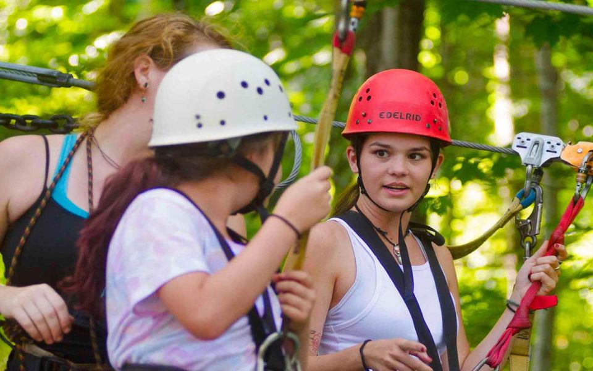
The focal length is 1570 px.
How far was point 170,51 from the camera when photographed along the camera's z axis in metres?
5.18

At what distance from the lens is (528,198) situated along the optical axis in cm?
648

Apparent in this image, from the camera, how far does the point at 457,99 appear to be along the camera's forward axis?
20.0 meters

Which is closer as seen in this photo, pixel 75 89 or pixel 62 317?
pixel 62 317

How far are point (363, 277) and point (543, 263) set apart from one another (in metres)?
0.74

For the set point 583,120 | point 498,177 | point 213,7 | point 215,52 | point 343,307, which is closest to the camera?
point 215,52

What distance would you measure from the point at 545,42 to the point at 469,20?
520 mm

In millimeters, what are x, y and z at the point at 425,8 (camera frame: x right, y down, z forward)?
(1008, -1378, 12219)

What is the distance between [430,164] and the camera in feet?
21.1

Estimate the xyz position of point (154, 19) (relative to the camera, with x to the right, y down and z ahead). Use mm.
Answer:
(-506, -592, 5602)

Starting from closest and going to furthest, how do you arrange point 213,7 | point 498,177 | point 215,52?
1. point 215,52
2. point 498,177
3. point 213,7

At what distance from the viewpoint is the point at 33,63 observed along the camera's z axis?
1439 centimetres

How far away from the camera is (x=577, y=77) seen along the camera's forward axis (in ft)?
65.1

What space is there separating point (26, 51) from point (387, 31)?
528cm

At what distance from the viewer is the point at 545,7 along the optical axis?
6.27 meters

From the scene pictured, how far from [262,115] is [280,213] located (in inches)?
16.0

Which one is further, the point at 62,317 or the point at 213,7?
the point at 213,7

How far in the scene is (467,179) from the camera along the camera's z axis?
32.9ft

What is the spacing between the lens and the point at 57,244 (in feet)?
16.1

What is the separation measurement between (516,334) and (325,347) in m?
0.77

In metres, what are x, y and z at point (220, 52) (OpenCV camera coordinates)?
(-0.20, -0.36, 4.25)

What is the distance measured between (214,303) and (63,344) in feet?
4.93
